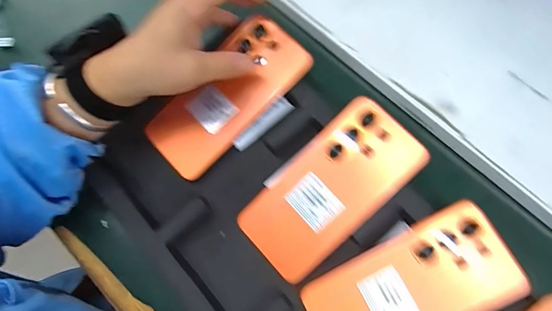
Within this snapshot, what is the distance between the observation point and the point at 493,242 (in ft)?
0.864

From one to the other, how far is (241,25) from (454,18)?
0.242m

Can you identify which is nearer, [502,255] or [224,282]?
[502,255]

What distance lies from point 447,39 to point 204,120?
28.7 cm

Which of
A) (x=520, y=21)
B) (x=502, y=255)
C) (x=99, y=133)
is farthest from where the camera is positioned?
(x=520, y=21)

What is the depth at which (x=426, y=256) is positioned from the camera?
273mm

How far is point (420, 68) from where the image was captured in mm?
383

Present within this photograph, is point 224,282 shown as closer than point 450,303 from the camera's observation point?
No

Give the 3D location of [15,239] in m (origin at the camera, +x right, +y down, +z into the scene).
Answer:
(-0.240, 0.077, 0.299)

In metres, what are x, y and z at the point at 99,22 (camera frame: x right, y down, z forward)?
(-0.158, -0.119, 0.291)

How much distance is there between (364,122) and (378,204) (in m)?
0.074

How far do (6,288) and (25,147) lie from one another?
10.3 cm

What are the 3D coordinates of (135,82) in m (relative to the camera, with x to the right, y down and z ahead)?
(-0.113, -0.059, 0.261)

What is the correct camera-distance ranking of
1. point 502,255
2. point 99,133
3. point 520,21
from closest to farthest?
point 502,255 → point 99,133 → point 520,21

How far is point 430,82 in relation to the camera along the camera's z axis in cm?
37.5

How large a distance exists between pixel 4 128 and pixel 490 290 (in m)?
0.406

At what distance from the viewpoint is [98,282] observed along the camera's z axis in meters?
0.313

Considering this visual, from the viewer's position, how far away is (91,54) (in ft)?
0.901

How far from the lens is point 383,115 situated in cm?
29.3

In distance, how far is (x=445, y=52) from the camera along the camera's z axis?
36.9 centimetres

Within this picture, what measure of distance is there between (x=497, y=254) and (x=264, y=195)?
0.198 meters

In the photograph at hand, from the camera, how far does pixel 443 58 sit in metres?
0.369

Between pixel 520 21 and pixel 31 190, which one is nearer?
pixel 31 190
